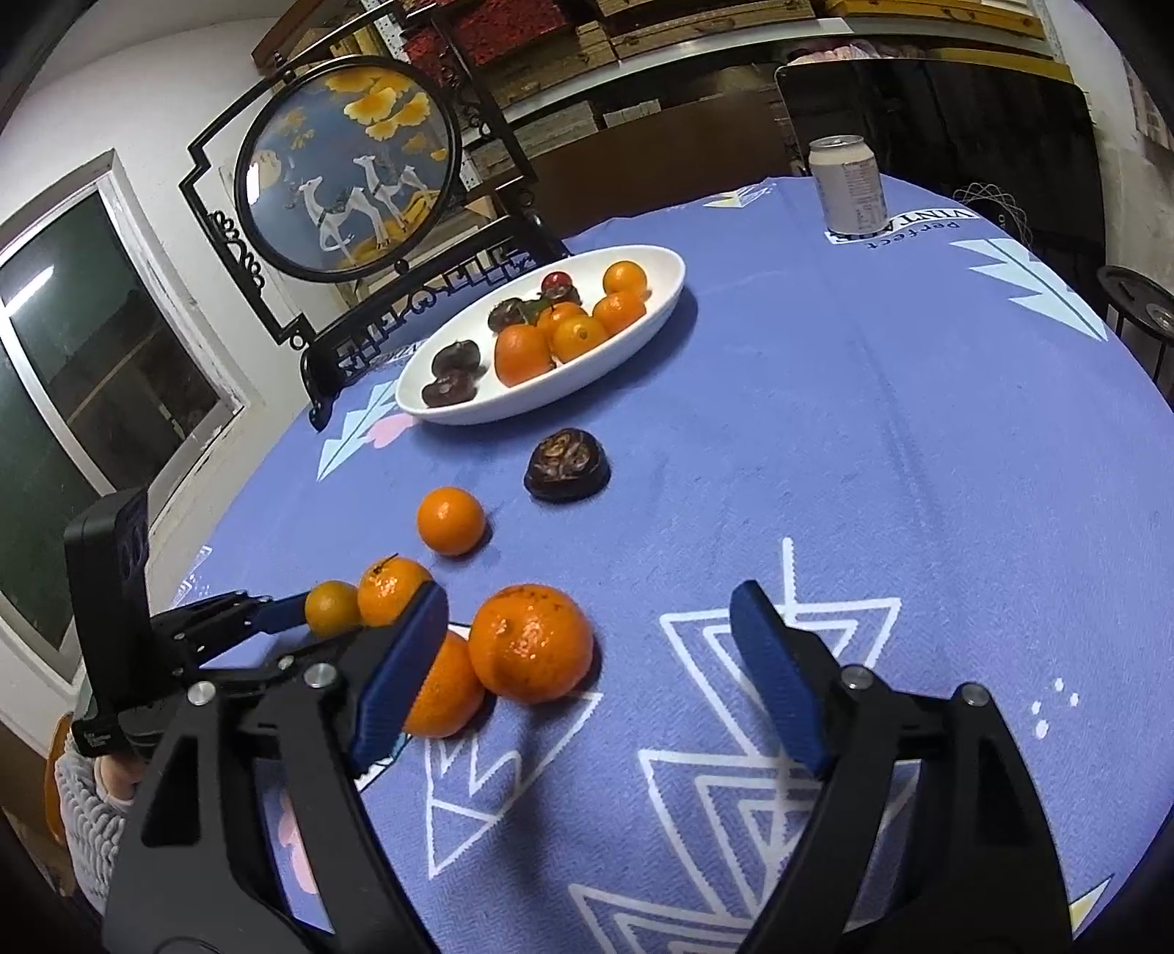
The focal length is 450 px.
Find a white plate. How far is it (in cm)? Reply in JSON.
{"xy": [495, 402], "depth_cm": 26.0}
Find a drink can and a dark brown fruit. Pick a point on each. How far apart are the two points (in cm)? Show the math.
Drink can: pixel (845, 170), depth ≈ 27.2 cm
Dark brown fruit: pixel (569, 465), depth ≈ 21.8 cm
Difference in the image plane ≈ 33.6 cm
Depth difference = 27.2 - 21.8 = 5.4 cm
Total distance = √(difference in the image plane² + depth difference²) = √(33.6² + 5.4²) = 34.0 cm
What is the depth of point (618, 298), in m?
0.287
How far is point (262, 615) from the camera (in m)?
0.192
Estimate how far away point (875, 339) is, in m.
0.211
